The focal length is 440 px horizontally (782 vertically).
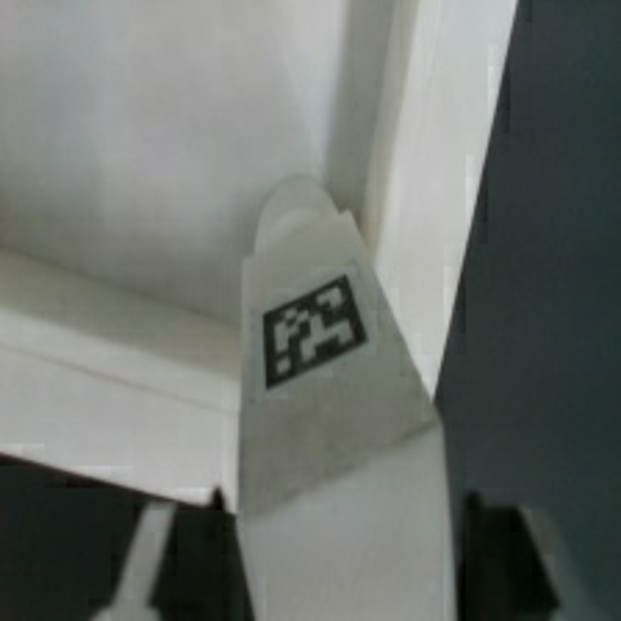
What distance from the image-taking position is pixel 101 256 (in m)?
0.150

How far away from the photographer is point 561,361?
18.1 cm

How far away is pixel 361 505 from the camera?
0.067 metres

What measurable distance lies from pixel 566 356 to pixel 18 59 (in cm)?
20.8

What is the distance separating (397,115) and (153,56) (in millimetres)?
78

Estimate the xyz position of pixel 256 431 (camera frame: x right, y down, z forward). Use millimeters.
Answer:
(-10, 12, 76)

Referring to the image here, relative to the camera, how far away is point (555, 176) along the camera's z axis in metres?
0.164

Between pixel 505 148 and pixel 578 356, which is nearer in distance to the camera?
pixel 505 148

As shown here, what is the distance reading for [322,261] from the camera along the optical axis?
10.9 centimetres

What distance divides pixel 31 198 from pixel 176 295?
0.049 meters

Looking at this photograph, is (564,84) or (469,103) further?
(564,84)

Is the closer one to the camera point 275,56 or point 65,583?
point 275,56

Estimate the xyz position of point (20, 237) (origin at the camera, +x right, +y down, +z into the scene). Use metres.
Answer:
(-0.098, -0.013, 0.146)

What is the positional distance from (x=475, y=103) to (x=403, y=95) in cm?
2.1

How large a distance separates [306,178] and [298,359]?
2.80 inches

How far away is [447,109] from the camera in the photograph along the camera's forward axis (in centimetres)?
12.6

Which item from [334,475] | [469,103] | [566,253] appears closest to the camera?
[334,475]

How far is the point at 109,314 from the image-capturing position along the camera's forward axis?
0.460 ft

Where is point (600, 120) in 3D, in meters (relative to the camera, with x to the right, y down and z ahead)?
(0.105, -0.038, 0.162)

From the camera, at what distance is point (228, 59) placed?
142 mm

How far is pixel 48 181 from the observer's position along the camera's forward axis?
5.67 inches

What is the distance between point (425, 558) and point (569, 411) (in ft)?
0.487

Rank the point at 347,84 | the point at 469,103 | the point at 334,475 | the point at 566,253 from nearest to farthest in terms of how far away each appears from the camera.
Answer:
the point at 334,475, the point at 469,103, the point at 347,84, the point at 566,253
